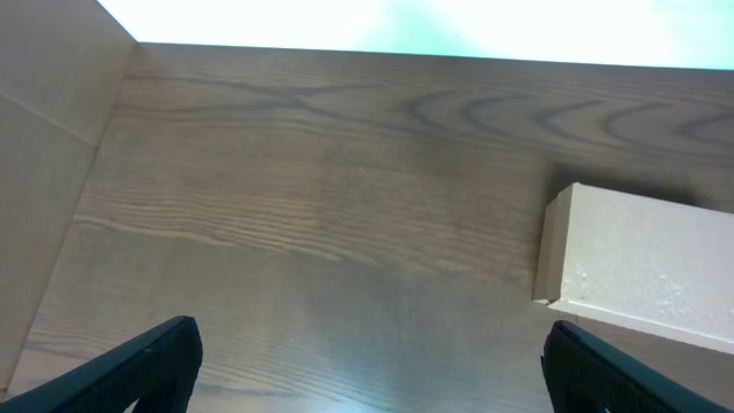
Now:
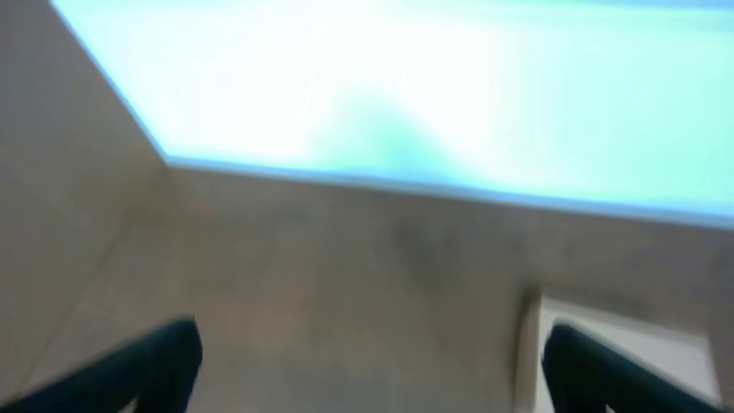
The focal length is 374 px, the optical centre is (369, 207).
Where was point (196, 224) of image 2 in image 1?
[180, 109]
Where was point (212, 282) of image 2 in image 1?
[206, 173]
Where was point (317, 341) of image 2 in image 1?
[322, 231]
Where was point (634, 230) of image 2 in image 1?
[694, 94]
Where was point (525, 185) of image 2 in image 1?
[564, 43]
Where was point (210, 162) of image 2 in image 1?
[185, 34]
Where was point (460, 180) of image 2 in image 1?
[483, 41]
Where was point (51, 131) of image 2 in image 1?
out of view
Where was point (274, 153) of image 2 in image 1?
[257, 16]
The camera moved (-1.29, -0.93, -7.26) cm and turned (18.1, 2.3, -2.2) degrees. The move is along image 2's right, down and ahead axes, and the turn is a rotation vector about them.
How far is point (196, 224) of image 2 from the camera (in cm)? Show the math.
In image 1: (180, 109)
Lens distortion: small
With the camera's turn undone = (180, 109) rotated by (-18.1, -2.3, 2.2) degrees = (169, 221)
Disparity in x = 169 − 196 = -27 px
Pixels from centre = 169 − 369 = -200 px
Depth = (focal length × move right − pixels from centre × move ahead) ÷ disparity = (374 × (-1.29) − (-200) × (-7.26)) ÷ (-27) = (-482.46 − 1452) ÷ (-27) = -1934.46 ÷ (-27) = 71.6 cm
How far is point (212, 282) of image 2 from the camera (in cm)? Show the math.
In image 1: (206, 173)
Lens distortion: small
With the camera's turn undone = (206, 173) rotated by (-18.1, -2.3, 2.2) degrees = (184, 286)
Disparity in x = 184 − 212 = -28 px
Pixels from centre = 184 − 369 = -185 px
Depth = (focal length × move right − pixels from centre × move ahead) ÷ disparity = (374 × (-1.29) − (-185) × (-7.26)) ÷ (-28) = (-482.46 − 1343.1) ÷ (-28) = -1825.56 ÷ (-28) = 65.2 cm
